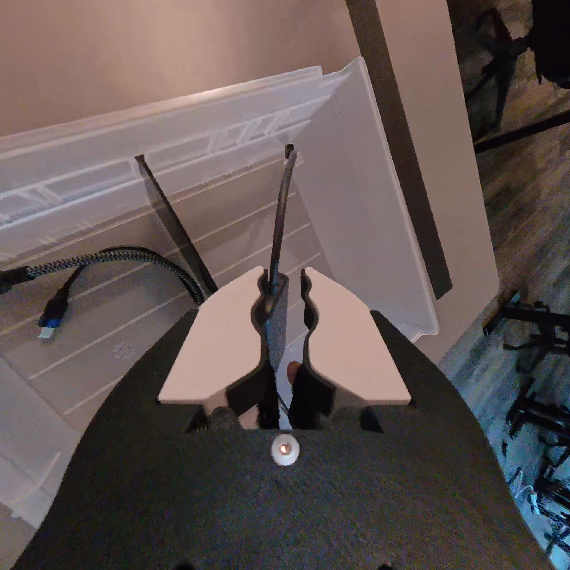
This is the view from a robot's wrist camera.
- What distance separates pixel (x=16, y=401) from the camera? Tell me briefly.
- It's 15.4 centimetres away.
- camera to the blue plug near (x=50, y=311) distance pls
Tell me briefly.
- Somewhere near 15.7 centimetres.
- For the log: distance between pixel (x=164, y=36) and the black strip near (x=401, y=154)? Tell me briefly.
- 27.8 centimetres or so.
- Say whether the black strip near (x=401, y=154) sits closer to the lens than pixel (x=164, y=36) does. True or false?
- False.
